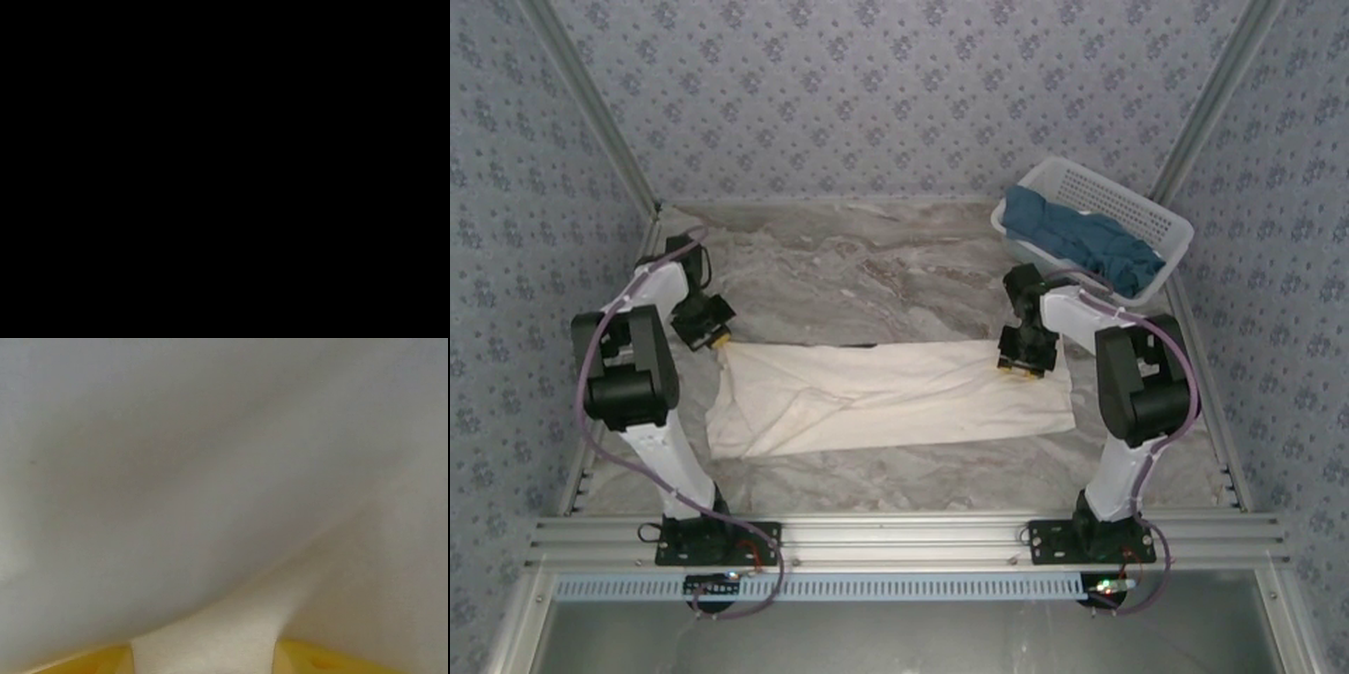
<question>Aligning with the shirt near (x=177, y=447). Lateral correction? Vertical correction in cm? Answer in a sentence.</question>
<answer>The end effector points straight at the shirt near (x=177, y=447) after shifting 0 centimetres to the left and 5 centimetres up.</answer>
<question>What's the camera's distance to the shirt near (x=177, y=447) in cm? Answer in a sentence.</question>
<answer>The range from the camera to the shirt near (x=177, y=447) is 8 centimetres.</answer>
